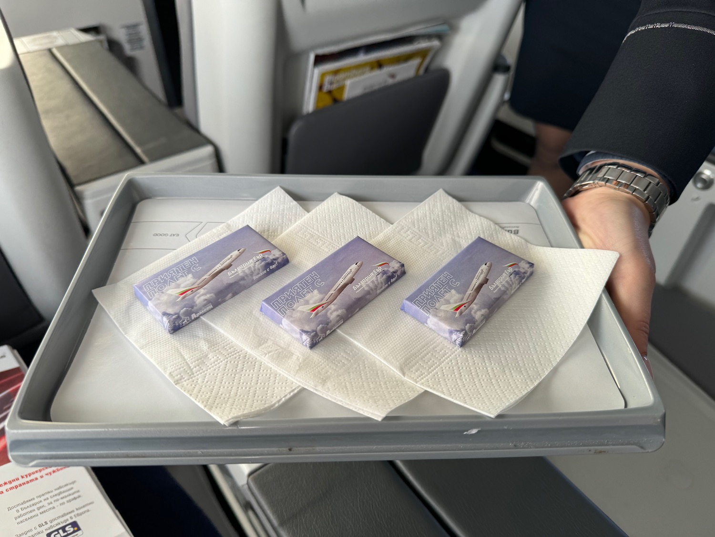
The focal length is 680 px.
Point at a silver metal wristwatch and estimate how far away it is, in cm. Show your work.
Position in the image: (628, 184)
Edges: (582, 173), (669, 199)
Apparent size = √((669 - 582)² + (199 - 173)²) = 91 px
Real size ≈ 6.6 cm
Distance from the camera = focal length × real size / apparent size = 680 × 6.6 / 91 = 49.3 cm
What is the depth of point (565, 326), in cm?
37.9
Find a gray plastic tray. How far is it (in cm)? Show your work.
Position in the image: (317, 429)
Edges: (36, 354), (642, 364)
Apparent size = √((642 - 36)² + (364 - 354)²) = 606 px
Real size ≈ 29.4 cm
Distance from the camera = focal length × real size / apparent size = 680 × 29.4 / 606 = 33.0 cm
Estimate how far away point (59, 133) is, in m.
0.560
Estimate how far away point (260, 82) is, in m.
0.506
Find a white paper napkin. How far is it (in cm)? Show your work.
Position in the image: (503, 334)
Edges: (344, 323), (590, 310)
Apparent size = √((590 - 344)² + (323 - 310)²) = 246 px
Real size ≈ 13.7 cm
Distance from the camera = focal length × real size / apparent size = 680 × 13.7 / 246 = 37.9 cm
